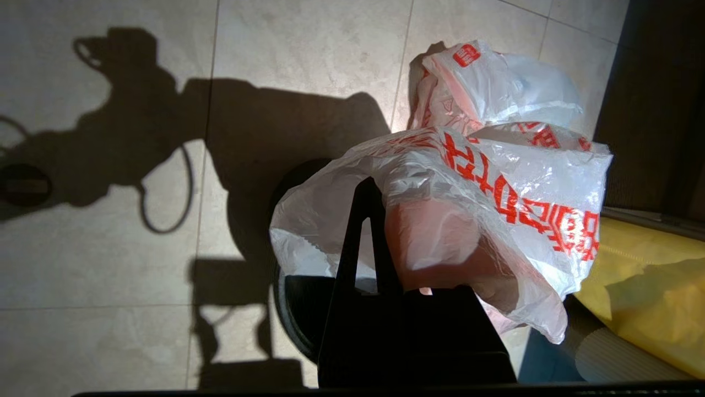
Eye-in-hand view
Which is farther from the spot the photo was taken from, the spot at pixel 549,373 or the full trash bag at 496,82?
spot at pixel 549,373
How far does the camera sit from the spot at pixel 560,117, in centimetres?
66.3
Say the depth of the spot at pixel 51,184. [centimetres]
49.7
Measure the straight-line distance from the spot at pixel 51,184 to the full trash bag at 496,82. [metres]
0.673
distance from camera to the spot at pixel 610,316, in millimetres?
736
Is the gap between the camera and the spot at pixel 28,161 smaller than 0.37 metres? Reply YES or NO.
NO
